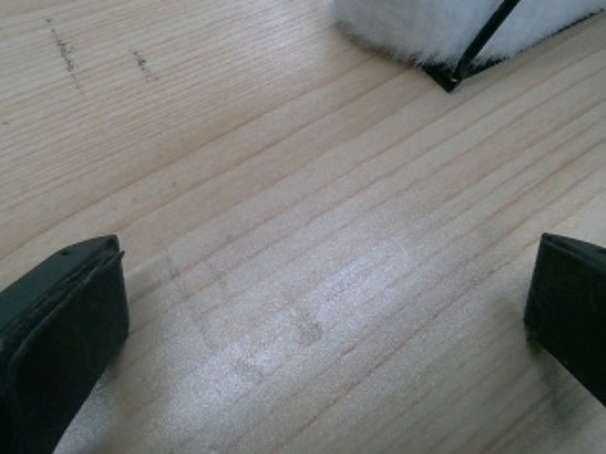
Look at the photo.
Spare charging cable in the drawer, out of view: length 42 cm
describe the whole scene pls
The camera looks down at a pale wooden surface with diagonal grain and a few dark scuff marks at the upper left. Two dark gripper fingers stick in from the left and right edges with nothing between them. At the top right, a white fluffy item sits by a thin black frame, partly cut off by the image edge.
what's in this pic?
A light wood-grain surface with dark gripper fingers at the left and right edges and something white and fluffy with a thin black frame at the top right.
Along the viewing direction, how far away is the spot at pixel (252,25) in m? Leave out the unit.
0.144
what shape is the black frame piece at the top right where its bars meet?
A pointed corner
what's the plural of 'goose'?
The plural of 'goose' is 'geese'.
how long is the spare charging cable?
The spare charging cable is 42 cm long.
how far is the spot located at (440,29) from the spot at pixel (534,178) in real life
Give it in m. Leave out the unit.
0.051
